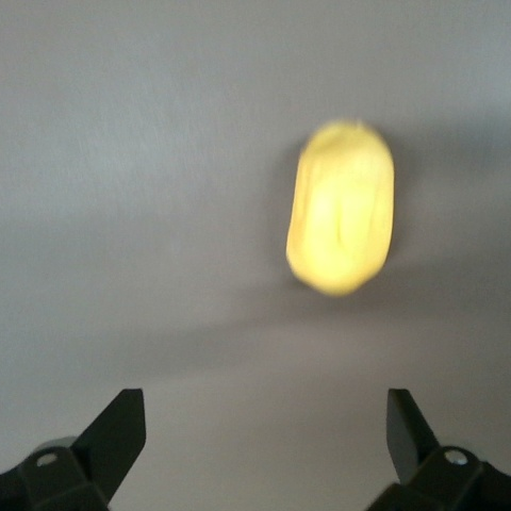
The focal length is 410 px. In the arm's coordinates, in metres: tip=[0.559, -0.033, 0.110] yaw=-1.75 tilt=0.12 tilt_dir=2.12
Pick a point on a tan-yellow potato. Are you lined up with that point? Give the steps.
Tan-yellow potato: at (340, 207)
Going straight down, the gripper lands at: (292, 325)
Offset right in the picture ≈ 0.030 m
Offset up in the picture ≈ 0.079 m
Picture right, in the arm's axes = (cos(yaw), sin(yaw)) = (cos(-1.75), sin(-1.75)) = (-0.178, -0.984)
Picture up, in the arm's axes = (-sin(yaw), cos(yaw)) = (0.984, -0.178)
Move = offset right × picture right + offset up × picture up = 0.030 × (-0.178, -0.984) + 0.079 × (0.984, -0.178) = (0.072, -0.044) m
New position = tip + move = (0.559, -0.033) + (0.072, -0.044) = (0.631, -0.077) m
Distance to move = √(0.072² + (-0.044)²) = 0.084 m
Lined up (within 0.02 m)? 0.084 ≥ 0.02, so no
